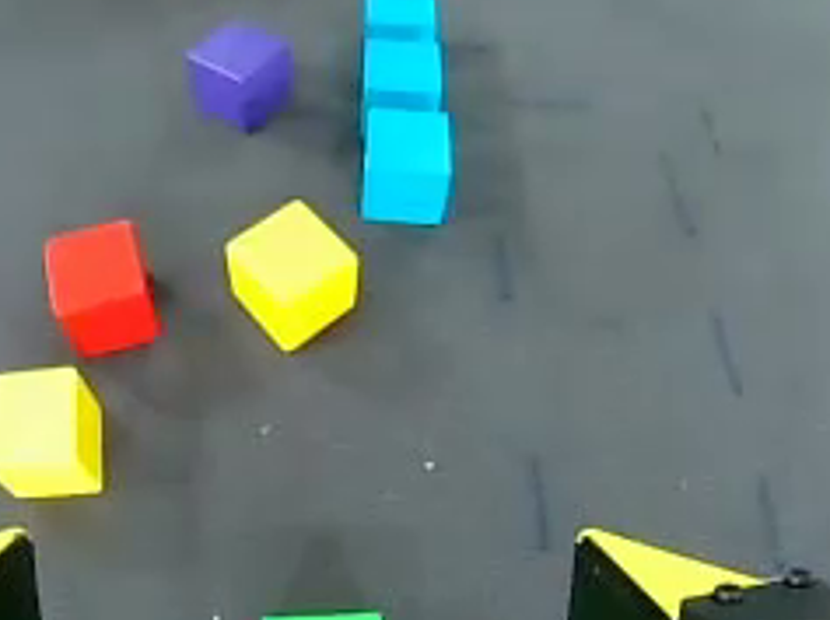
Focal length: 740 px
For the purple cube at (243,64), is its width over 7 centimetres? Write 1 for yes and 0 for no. 0
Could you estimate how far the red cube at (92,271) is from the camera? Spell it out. twenty-three centimetres
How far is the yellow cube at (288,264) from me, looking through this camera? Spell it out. twenty-three centimetres
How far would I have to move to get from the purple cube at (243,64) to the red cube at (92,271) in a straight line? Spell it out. eleven centimetres
